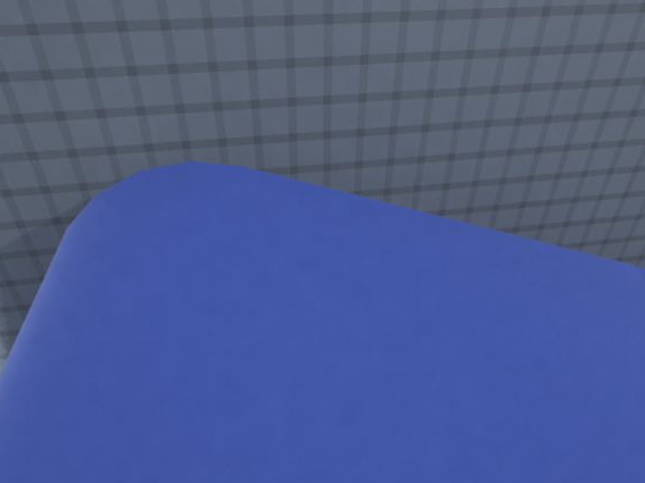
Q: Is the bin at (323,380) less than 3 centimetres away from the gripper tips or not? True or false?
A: false
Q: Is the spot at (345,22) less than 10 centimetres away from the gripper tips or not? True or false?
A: true
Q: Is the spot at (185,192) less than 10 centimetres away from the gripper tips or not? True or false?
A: true
